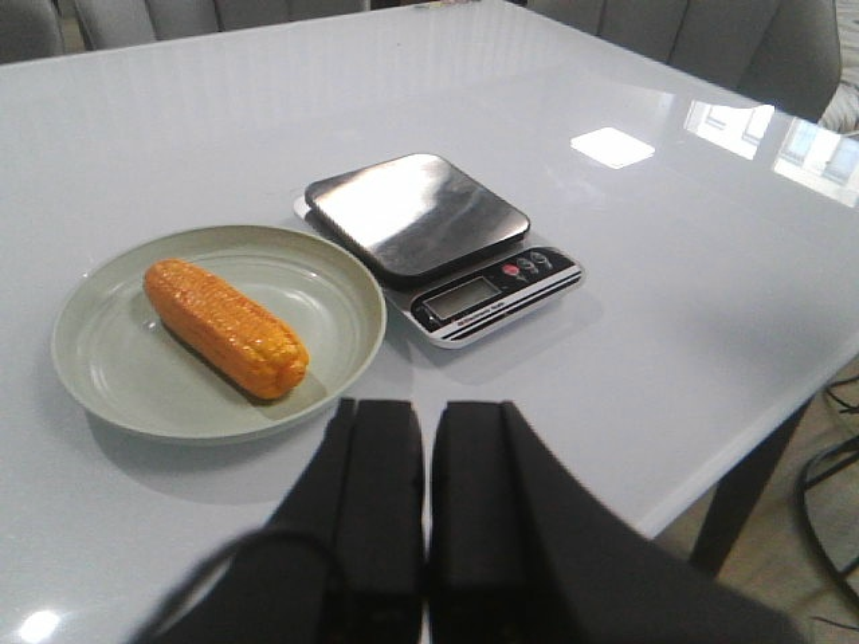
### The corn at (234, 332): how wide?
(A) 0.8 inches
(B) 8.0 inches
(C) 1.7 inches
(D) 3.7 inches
(C) 1.7 inches

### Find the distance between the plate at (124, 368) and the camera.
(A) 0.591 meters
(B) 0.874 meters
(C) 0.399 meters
(C) 0.399 meters

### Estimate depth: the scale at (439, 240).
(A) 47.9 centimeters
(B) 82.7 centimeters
(A) 47.9 centimeters

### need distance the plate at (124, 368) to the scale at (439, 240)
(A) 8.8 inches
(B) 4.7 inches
(A) 8.8 inches

